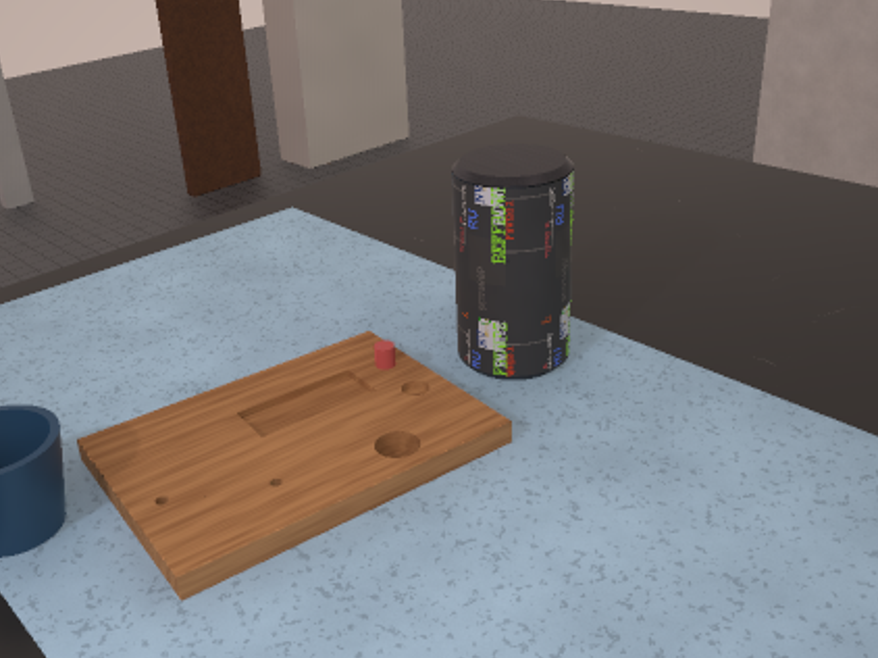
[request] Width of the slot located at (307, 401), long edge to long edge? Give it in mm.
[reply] 30 mm
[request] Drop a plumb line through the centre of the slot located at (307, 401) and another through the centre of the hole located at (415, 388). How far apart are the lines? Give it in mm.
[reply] 59 mm
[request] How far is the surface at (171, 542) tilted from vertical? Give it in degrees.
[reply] 90 degrees
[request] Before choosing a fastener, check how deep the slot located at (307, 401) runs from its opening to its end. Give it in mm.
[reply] 5 mm
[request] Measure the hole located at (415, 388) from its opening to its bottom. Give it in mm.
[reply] 5 mm
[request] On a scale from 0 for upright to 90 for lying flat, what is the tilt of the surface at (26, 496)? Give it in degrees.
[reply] 9 degrees
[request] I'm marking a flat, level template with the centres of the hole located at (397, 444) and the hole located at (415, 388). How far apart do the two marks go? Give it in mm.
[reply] 54 mm
